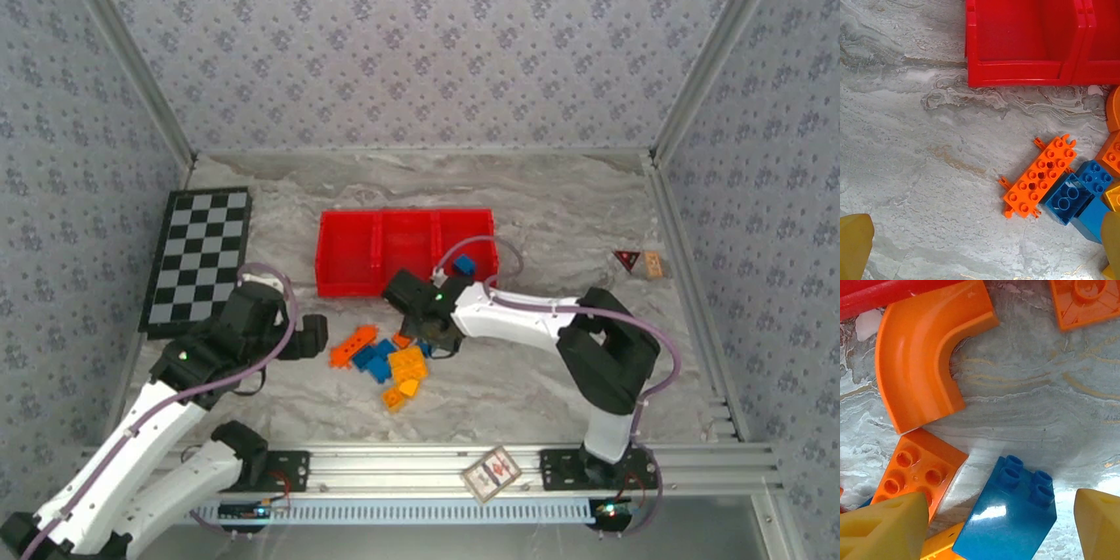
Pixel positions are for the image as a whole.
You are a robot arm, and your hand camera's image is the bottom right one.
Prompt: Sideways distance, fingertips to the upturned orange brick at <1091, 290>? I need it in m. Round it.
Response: About 0.04 m right.

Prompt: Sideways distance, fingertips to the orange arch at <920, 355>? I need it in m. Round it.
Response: About 0.04 m left.

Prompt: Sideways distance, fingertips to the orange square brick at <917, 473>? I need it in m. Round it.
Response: About 0.04 m left.

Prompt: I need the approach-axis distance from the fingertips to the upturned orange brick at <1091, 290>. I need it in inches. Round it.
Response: Still 2 in.

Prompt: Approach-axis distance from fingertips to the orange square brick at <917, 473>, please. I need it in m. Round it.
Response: Estimated 0.02 m.

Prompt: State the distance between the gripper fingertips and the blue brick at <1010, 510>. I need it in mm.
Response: That's about 9 mm.

